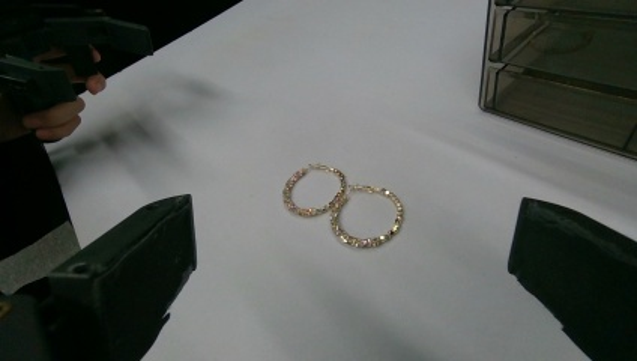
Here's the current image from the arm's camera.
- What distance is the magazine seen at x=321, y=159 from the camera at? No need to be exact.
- There isn't a magazine in this view.
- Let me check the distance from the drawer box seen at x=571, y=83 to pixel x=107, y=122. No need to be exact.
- Between the drawer box seen at x=571, y=83 and pixel x=107, y=122, the distance is 18 in.
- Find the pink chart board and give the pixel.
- I can't spot any pink chart board.
